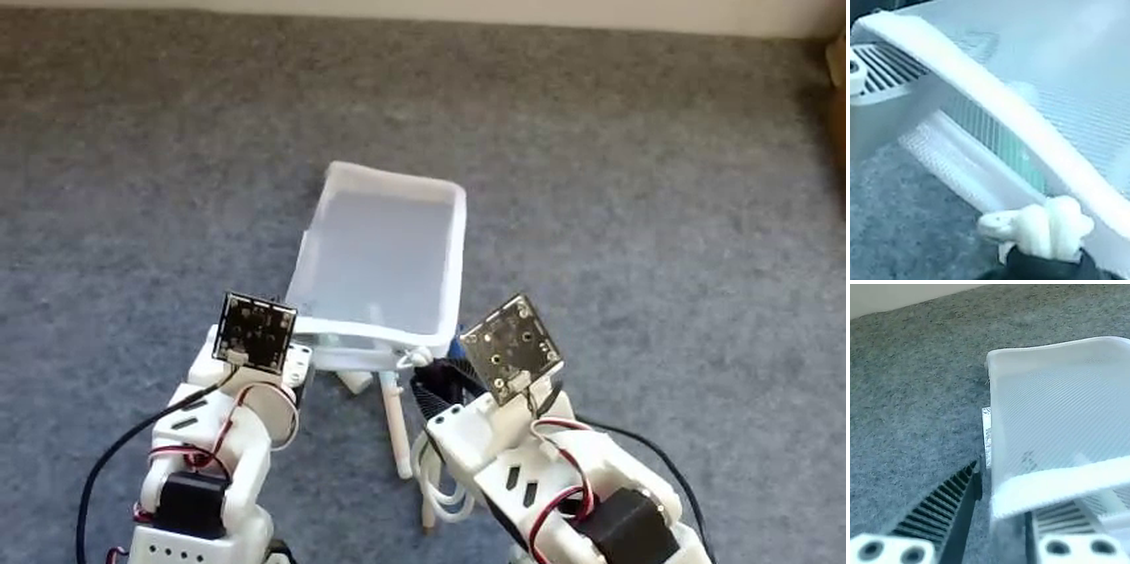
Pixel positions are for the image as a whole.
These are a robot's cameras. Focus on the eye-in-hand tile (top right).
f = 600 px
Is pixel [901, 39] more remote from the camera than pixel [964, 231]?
no
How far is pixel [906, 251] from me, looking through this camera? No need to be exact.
0.26 m
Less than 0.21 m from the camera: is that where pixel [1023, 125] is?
yes
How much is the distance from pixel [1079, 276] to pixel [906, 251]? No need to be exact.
0.16 m
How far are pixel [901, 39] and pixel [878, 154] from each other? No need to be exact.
0.12 m
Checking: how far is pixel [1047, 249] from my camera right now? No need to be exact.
0.12 m
